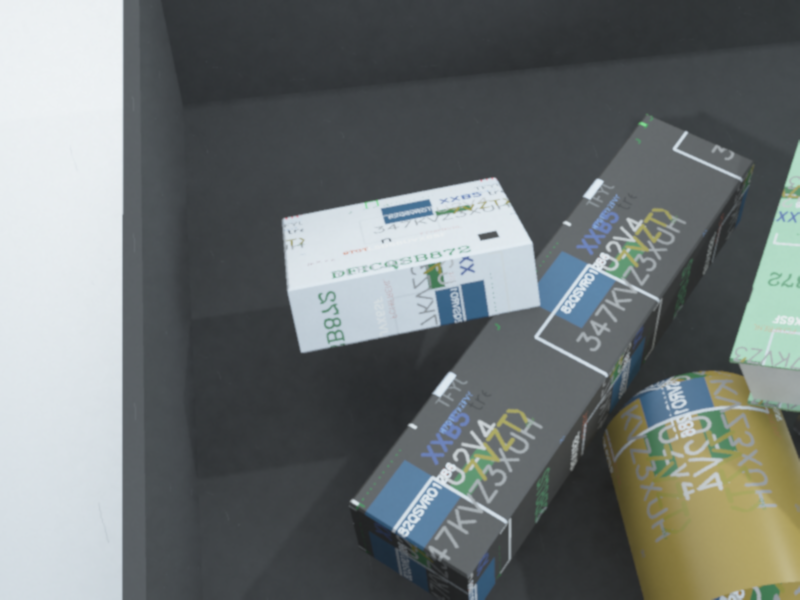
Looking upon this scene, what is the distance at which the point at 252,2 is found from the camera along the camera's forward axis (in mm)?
554

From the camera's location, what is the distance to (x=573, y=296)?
441 mm

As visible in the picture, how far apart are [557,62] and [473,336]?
166 mm

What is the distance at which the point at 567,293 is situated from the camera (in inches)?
17.39

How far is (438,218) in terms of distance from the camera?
460mm

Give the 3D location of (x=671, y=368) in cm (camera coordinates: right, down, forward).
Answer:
(10.8, 2.7, 50.1)

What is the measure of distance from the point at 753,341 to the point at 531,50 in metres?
0.24

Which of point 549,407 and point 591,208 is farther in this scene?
point 591,208

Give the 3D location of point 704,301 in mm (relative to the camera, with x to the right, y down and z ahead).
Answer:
(126, 1, 521)

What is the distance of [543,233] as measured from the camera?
545mm

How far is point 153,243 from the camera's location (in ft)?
1.38

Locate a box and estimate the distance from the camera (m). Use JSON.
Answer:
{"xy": [407, 264], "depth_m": 0.428}

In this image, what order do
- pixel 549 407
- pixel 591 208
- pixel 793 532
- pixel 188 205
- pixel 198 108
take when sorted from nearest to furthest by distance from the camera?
pixel 793 532, pixel 549 407, pixel 591 208, pixel 188 205, pixel 198 108

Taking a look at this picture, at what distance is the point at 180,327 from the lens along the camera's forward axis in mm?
475

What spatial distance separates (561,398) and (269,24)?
241 mm

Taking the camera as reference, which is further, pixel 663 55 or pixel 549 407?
pixel 663 55

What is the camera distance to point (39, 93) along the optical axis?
0.61 m

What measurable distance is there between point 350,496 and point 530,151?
192 mm
